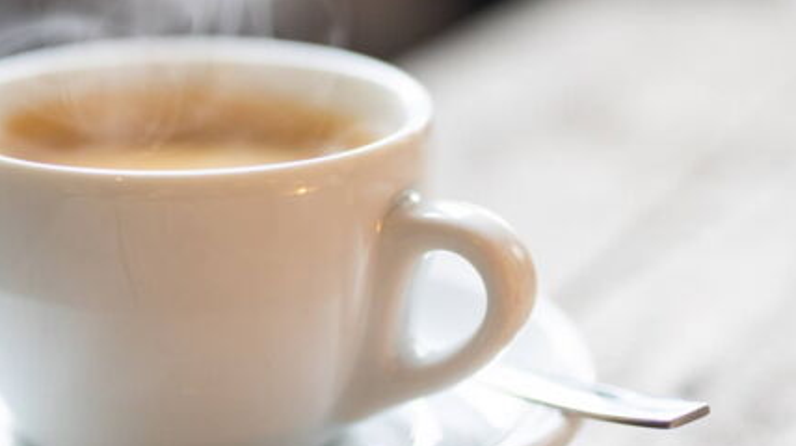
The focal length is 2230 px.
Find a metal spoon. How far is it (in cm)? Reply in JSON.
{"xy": [594, 398], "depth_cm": 38.0}
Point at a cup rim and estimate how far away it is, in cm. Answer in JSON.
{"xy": [173, 51], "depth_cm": 43.0}
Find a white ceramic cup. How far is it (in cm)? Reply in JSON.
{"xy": [199, 266], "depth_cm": 36.5}
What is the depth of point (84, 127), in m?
0.430
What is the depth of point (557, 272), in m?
0.499
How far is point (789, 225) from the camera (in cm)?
52.9
